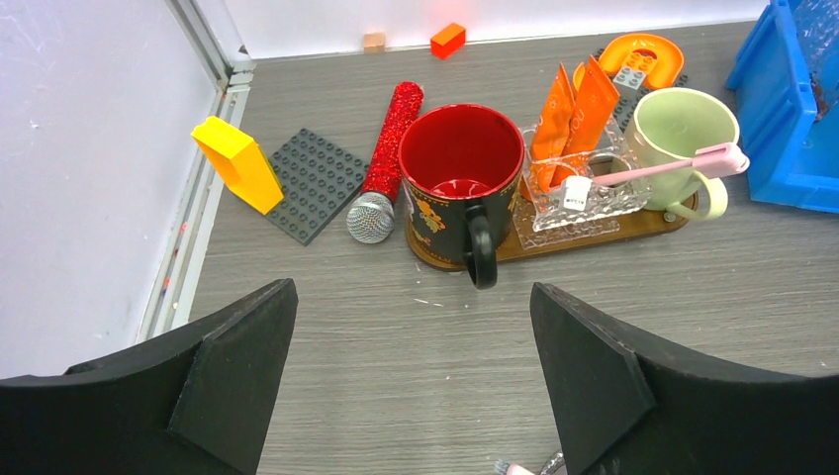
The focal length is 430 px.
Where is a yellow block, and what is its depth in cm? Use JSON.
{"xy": [237, 163], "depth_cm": 42.6}
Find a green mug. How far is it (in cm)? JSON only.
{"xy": [677, 130], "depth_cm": 42.3}
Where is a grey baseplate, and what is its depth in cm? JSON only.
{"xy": [316, 180], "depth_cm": 51.5}
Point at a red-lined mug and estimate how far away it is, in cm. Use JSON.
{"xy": [461, 168], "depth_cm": 43.9}
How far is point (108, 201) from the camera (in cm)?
46.2
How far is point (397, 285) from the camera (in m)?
0.446
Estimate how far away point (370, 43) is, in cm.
64.1
